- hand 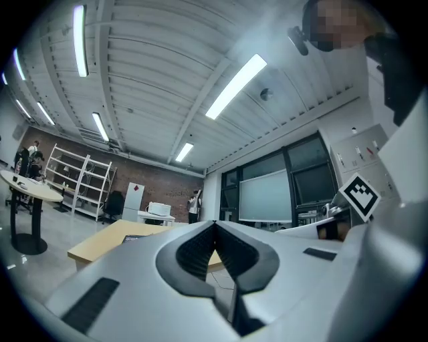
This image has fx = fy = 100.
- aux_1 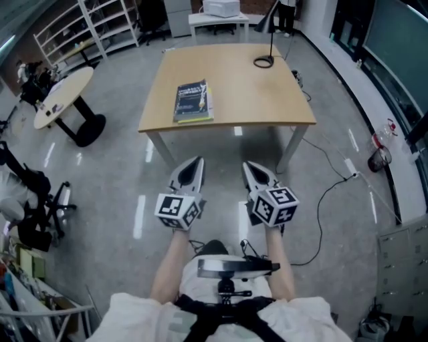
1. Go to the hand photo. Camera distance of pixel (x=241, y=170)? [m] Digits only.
3.52
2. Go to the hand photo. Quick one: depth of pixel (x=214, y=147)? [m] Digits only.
3.16
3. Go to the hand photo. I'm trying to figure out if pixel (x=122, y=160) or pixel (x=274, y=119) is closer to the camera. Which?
pixel (x=274, y=119)
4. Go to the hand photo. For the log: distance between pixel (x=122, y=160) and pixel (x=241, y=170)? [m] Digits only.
4.71
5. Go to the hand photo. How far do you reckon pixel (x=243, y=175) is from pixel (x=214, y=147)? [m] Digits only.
1.39
